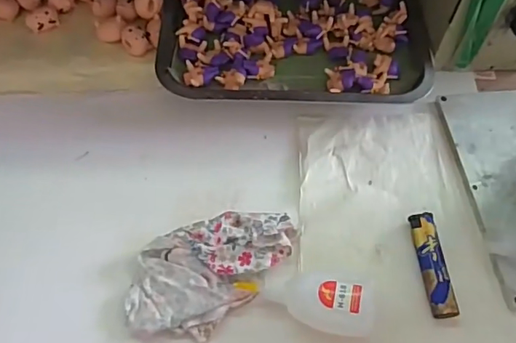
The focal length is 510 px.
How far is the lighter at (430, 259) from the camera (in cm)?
39.9
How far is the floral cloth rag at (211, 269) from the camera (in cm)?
39.1
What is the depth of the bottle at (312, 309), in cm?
37.1
